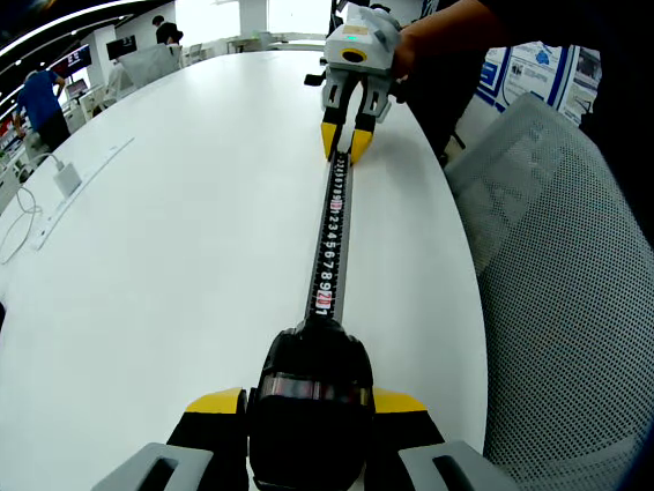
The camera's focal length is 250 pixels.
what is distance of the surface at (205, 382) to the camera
Maybe 5.3in.
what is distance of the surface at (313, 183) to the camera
Maybe 10.6in.
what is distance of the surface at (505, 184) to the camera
Maybe 10.0in.
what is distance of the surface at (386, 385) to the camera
Maybe 5.8in.
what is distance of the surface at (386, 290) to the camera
Maybe 7.6in.
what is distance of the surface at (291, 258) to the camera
Maybe 8.1in.
